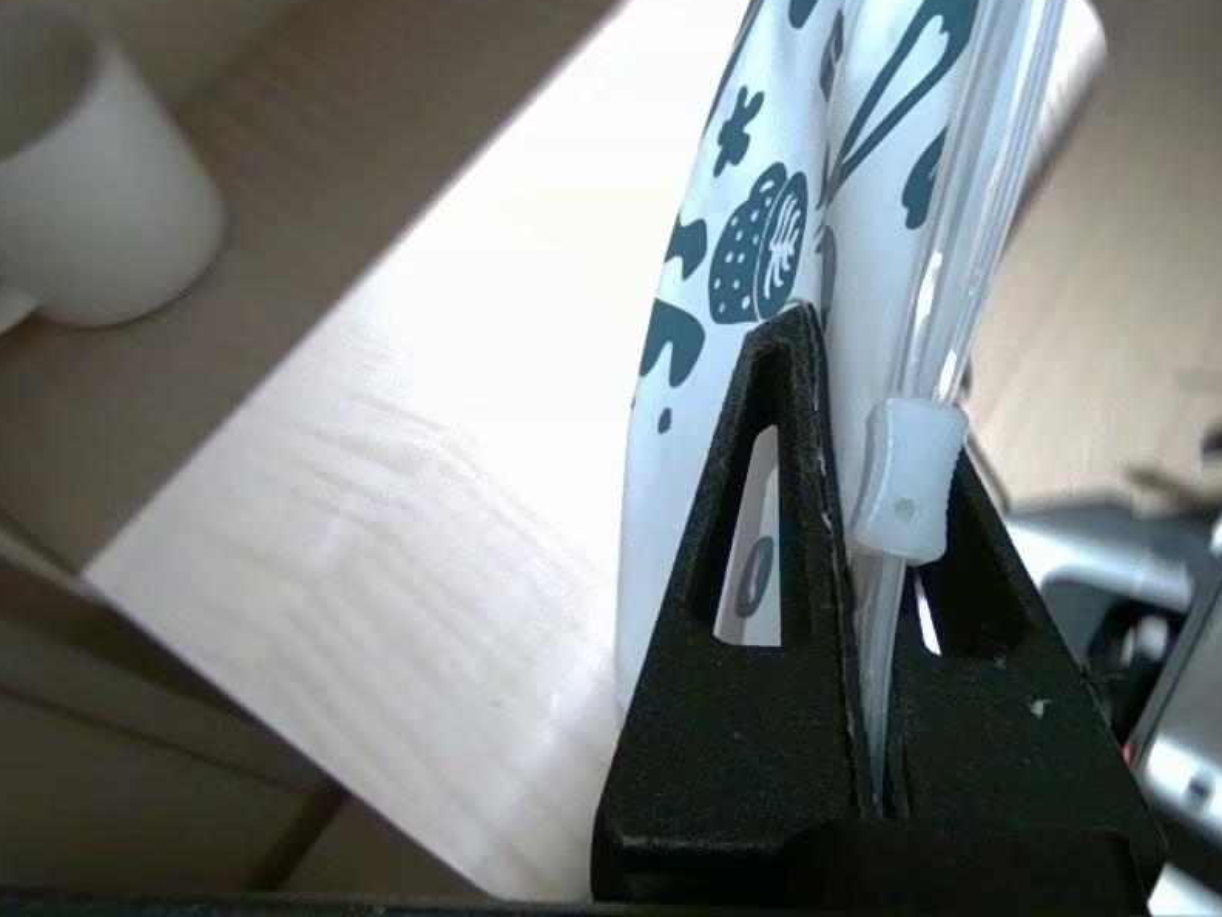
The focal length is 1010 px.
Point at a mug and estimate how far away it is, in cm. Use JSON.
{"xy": [39, 170], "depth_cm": 33.7}
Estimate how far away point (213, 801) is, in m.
0.858
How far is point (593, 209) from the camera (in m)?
0.424
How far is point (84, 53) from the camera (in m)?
0.365
